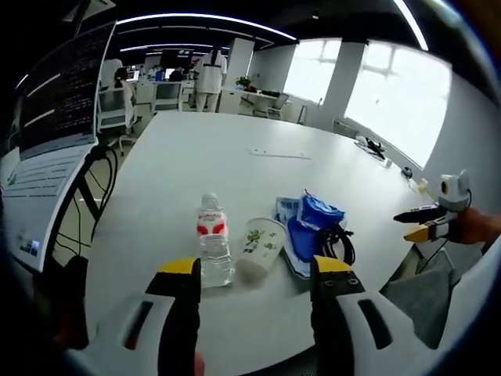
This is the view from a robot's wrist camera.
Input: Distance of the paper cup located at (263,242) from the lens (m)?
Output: 0.233
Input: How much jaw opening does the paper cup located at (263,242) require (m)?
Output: 0.058
